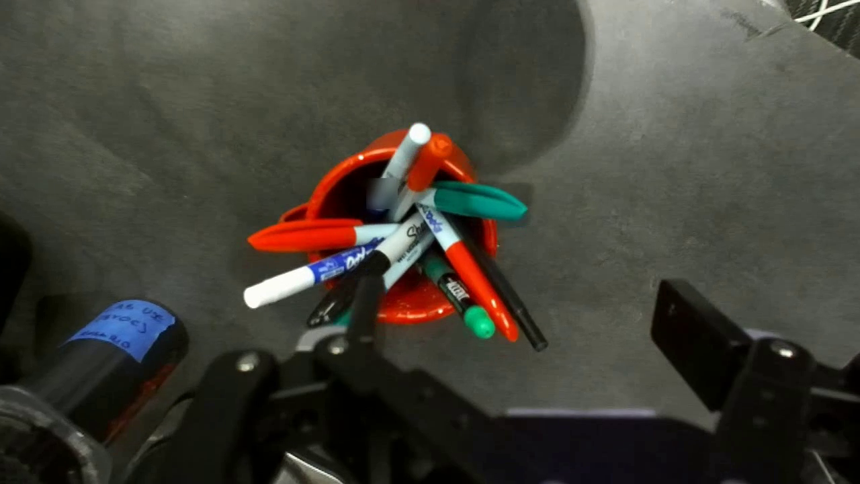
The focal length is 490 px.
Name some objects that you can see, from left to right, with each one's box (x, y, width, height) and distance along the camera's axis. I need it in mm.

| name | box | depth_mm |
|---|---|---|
| marker pen | [243, 239, 139, 70] | 218 |
| marker pen | [248, 223, 150, 29] | 212 |
| red mug | [281, 130, 216, 195] | 249 |
| marker pen | [307, 213, 120, 114] | 248 |
| marker pen | [333, 231, 102, 94] | 250 |
| marker pen | [368, 123, 63, 92] | 237 |
| marker pen | [388, 133, 66, 89] | 179 |
| marker pen | [417, 204, 101, 137] | 216 |
| marker pen | [417, 250, 78, 89] | 253 |
| marker pen | [417, 181, 110, 39] | 206 |

